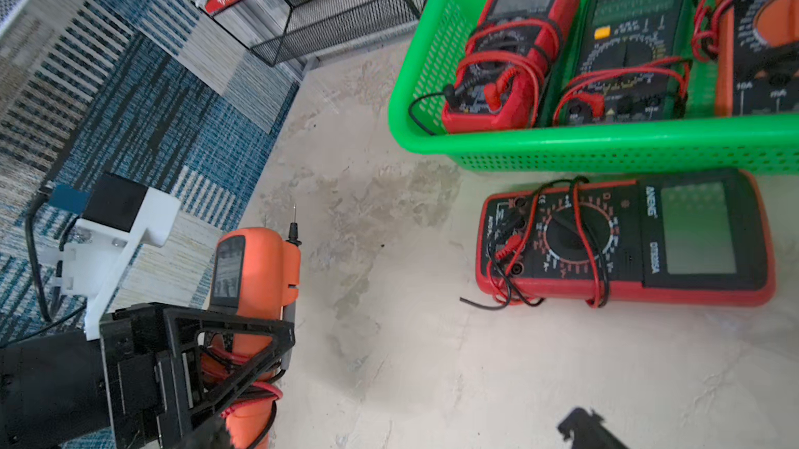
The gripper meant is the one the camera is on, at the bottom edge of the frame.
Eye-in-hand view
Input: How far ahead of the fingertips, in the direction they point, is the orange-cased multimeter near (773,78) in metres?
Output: 0.198 meters forward.
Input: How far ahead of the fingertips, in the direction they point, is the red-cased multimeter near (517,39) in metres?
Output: 0.296 meters forward.
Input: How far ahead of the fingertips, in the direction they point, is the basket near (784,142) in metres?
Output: 0.119 meters forward.
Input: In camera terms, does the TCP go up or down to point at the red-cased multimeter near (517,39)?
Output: Shift up, then it points at the red-cased multimeter near (517,39).
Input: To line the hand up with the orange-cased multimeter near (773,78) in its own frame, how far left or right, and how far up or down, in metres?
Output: The in-plane displacement from the gripper axis to the orange-cased multimeter near (773,78) amounts to 0.253 meters to the right and 0.074 meters up.
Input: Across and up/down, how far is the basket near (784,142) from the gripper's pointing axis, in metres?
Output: Aligning the claw with the basket near (784,142) in the gripper frame takes 0.195 meters to the right and 0.050 meters up.
